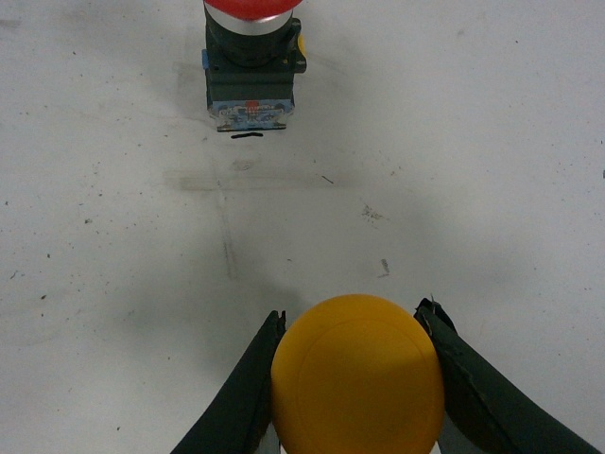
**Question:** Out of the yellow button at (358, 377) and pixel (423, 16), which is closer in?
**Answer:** the yellow button at (358, 377)

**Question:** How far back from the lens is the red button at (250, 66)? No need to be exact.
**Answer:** ~14 centimeters

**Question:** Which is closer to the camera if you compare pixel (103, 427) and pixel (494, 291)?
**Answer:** pixel (103, 427)

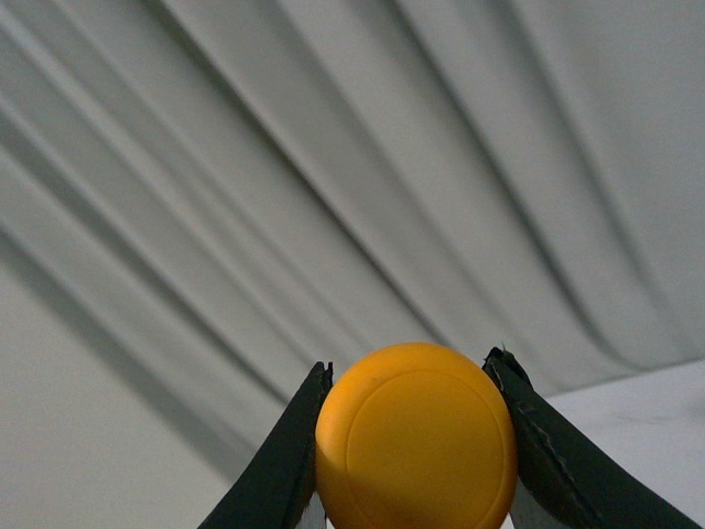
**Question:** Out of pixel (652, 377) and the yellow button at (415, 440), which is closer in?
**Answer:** the yellow button at (415, 440)

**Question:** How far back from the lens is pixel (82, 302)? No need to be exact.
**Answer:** ~80 centimeters

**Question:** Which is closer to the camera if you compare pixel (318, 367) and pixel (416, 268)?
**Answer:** pixel (318, 367)

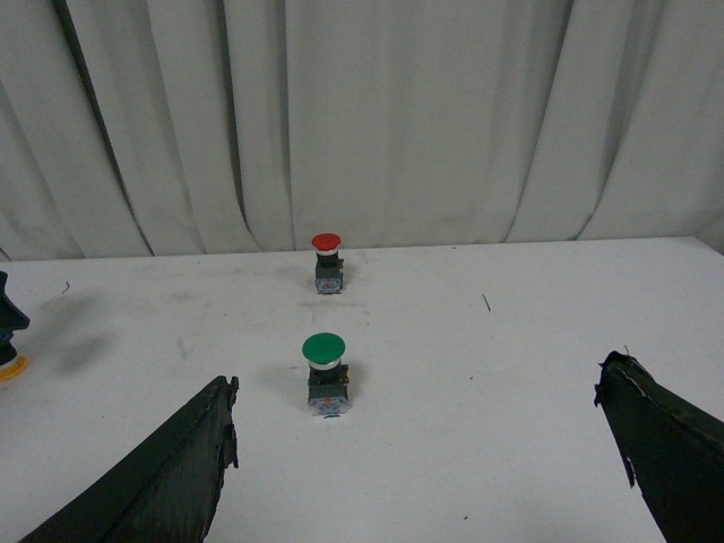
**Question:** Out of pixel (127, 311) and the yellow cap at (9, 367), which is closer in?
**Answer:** the yellow cap at (9, 367)

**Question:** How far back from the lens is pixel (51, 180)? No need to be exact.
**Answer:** ~63 centimeters

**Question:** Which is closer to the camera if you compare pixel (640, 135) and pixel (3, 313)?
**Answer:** pixel (3, 313)

